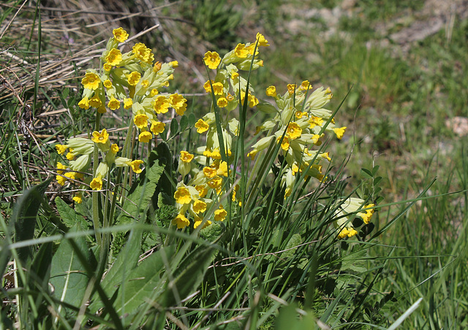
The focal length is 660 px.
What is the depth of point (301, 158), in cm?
51.2
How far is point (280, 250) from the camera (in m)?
0.51
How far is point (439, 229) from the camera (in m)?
0.67
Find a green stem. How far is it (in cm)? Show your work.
Position in the image: (96, 193)
Endpoints: (98, 112), (101, 251)
Span in pixels = sqrt((101 - 98)**2 + (251 - 112)**2) = 139 px
Actual span ~ 10.5 cm
Distance = focal length * actual span / span in pixels = 660 * 10.5 / 139 = 49.9 cm
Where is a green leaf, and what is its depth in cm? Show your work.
Position in the image: (69, 271)
Endpoints: (66, 310), (75, 224)
Span in pixels = sqrt((75 - 66)**2 + (310 - 224)**2) = 86 px
Actual span ~ 6.0 cm
Distance = focal length * actual span / span in pixels = 660 * 6.0 / 86 = 46.0 cm
